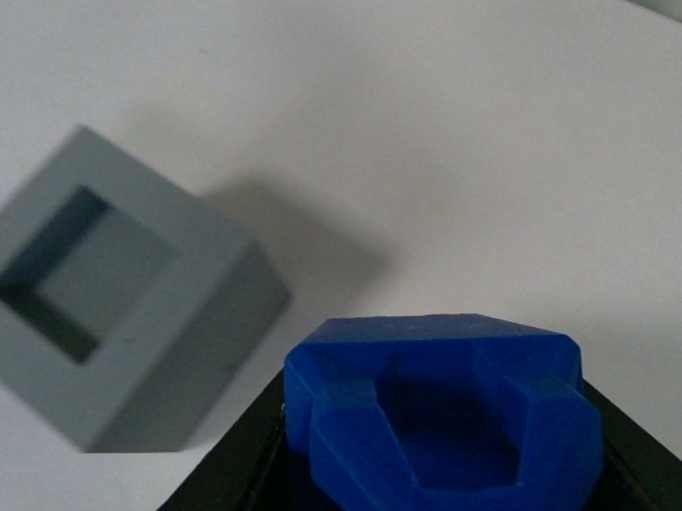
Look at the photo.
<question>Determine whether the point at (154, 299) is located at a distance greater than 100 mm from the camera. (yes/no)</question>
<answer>yes</answer>
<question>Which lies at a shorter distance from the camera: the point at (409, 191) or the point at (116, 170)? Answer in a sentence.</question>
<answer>Of the point at (409, 191) and the point at (116, 170), nearest the camera position is the point at (116, 170).</answer>
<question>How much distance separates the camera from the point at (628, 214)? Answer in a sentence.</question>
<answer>From the viewpoint of this photo, the point at (628, 214) is 269 mm away.</answer>
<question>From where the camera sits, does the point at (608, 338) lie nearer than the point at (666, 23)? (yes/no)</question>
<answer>yes</answer>
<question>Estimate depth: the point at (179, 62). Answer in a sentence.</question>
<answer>The point at (179, 62) is at a depth of 332 mm.</answer>
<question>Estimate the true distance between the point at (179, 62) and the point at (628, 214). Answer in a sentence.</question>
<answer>As the crow flies, the point at (179, 62) to the point at (628, 214) is 273 mm.</answer>
